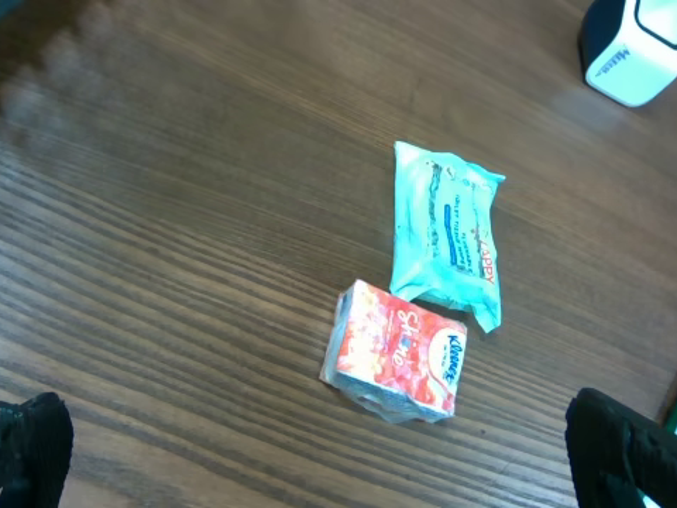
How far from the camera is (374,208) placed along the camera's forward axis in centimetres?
31.3

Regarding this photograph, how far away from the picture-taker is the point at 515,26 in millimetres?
501

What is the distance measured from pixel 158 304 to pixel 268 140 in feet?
0.43

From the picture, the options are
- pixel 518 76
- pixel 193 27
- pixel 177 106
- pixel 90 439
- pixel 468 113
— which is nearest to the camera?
pixel 90 439

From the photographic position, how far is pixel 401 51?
1.310 ft

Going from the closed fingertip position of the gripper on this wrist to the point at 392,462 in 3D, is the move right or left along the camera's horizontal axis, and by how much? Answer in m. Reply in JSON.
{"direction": "right", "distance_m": 0.032}

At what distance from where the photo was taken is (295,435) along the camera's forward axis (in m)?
0.23

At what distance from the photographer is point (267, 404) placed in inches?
9.10

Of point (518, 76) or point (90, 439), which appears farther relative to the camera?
point (518, 76)

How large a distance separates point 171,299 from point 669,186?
20.28 inches

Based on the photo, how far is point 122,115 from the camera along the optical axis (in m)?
0.27

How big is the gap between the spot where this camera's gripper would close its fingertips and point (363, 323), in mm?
146

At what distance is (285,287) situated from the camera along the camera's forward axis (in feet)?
0.86

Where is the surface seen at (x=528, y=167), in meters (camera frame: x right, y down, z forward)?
(0.165, -0.076, 0.402)

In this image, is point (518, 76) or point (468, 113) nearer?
point (468, 113)

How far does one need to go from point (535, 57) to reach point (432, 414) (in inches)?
16.33

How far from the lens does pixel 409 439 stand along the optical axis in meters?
0.26

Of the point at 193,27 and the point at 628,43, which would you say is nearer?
the point at 193,27

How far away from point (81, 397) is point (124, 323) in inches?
1.47

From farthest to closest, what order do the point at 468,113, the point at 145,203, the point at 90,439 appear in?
the point at 468,113 > the point at 145,203 > the point at 90,439

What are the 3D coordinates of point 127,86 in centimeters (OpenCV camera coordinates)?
(-12.8, -10.2, 27.5)

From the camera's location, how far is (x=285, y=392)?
0.24m

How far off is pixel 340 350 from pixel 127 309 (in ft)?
0.35

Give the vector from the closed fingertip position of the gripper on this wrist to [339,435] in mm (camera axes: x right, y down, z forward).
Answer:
(3, 61, 144)

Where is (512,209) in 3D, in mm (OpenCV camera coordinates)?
(140, -36, 371)

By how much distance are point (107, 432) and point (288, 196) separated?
0.531ft

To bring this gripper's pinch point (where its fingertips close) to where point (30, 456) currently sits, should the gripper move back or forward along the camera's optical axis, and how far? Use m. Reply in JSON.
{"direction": "back", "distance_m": 0.021}
